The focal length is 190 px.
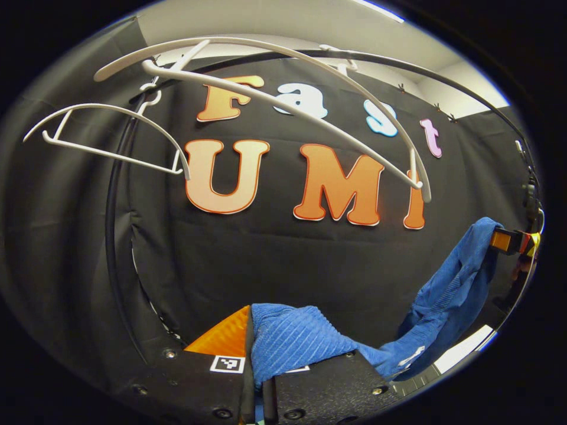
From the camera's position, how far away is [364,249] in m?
0.69

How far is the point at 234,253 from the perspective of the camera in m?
0.66

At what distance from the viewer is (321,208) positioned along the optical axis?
2.156 feet

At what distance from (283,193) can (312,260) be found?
0.989ft

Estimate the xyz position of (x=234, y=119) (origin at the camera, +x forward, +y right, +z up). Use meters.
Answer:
(0.617, -0.173, 0.401)

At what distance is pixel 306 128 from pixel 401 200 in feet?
1.68

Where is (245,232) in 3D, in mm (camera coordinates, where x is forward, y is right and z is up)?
(657, -135, -80)

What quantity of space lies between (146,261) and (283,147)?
2.541 feet

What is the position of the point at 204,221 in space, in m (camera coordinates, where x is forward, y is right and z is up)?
(0.653, -0.290, -0.036)

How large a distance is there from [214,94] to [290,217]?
2.148ft

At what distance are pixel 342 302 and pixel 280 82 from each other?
1087 millimetres

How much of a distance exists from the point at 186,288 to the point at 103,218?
1.557 ft

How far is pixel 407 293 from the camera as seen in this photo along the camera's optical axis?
70.4 cm

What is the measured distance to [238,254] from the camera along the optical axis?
2.178ft

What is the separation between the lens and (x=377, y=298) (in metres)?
0.69

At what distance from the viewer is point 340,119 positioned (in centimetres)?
65.6

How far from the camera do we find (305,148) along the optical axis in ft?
2.08

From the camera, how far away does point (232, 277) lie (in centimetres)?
66.6
